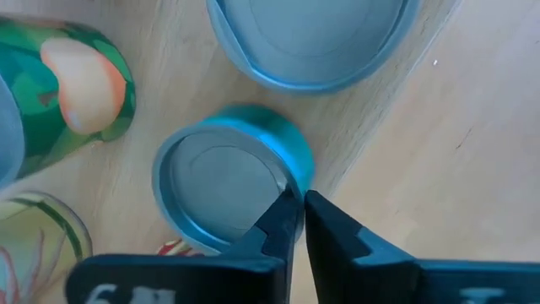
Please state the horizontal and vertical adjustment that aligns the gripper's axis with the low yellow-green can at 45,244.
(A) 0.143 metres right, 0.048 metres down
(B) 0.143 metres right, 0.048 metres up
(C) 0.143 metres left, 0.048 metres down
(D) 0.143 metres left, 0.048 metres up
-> C
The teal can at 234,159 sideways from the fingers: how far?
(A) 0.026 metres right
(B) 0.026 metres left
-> B
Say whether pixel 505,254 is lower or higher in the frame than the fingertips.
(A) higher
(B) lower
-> B
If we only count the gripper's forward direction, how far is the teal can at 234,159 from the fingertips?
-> 0.011 metres.
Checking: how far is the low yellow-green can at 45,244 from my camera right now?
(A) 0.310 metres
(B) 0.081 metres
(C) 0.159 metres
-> C
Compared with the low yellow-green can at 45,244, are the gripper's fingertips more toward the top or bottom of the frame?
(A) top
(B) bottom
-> A
